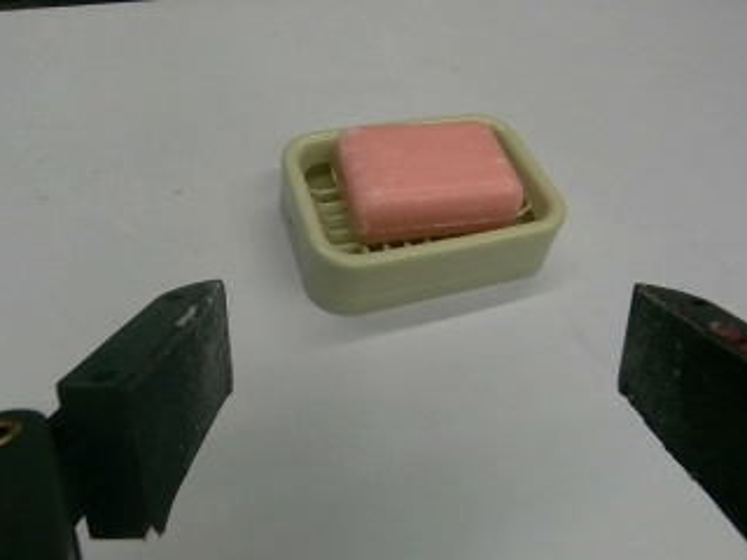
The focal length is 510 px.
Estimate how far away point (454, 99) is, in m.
0.33
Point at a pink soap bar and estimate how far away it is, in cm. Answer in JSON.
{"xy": [428, 183], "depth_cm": 21.3}
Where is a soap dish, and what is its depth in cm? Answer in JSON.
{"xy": [362, 278], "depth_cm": 20.6}
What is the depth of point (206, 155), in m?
0.27
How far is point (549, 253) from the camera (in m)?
0.26
